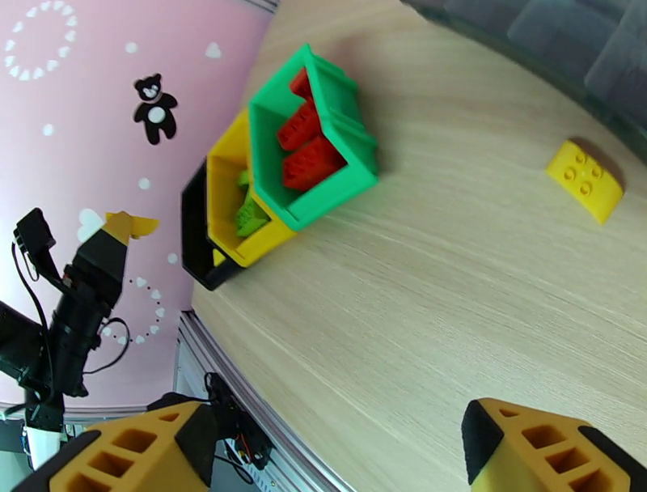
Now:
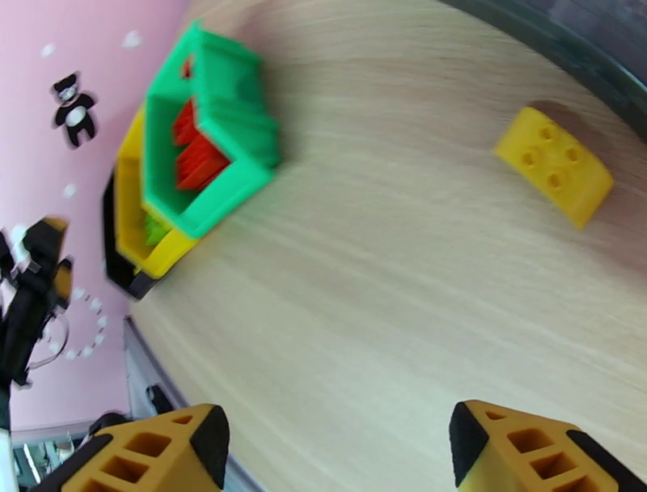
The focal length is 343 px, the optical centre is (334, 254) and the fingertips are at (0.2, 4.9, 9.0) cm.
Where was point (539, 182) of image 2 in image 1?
[574, 191]
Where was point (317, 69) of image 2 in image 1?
[408, 101]
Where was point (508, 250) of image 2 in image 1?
[553, 240]
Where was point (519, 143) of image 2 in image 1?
[561, 165]
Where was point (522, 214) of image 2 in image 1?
[563, 215]
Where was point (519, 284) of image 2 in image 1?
[561, 264]
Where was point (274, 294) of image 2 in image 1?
[365, 279]
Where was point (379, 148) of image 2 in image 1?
[461, 166]
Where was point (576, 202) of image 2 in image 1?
[598, 205]
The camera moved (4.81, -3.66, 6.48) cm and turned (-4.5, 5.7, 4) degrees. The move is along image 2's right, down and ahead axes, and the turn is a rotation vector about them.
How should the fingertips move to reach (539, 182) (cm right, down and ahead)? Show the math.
Match in image 1: (574, 191)
Lens distortion: too large to triangulate
Depth by eye: about 13.3 cm
Right of the camera: about 9.5 cm
Down from the camera: about -3.3 cm
From the fingertips = (right, down, depth) - fingertips = (9.5, -3.3, 13.3) - (0.2, 4.9, 9.0) = (9.3, -8.2, 4.3) cm
Is that point where the fingertips would close? no
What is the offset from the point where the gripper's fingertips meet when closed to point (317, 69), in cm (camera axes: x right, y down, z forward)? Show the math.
Match in image 1: (408, 101)
Lens distortion: too large to triangulate
Depth by eye: about 24.5 cm
Right of the camera: about -1.4 cm
Down from the camera: about -14.9 cm
From the fingertips = (right, down, depth) - fingertips = (-1.4, -14.9, 24.5) - (0.2, 4.9, 9.0) = (-1.6, -19.8, 15.5) cm
Is that point where the fingertips would close? no
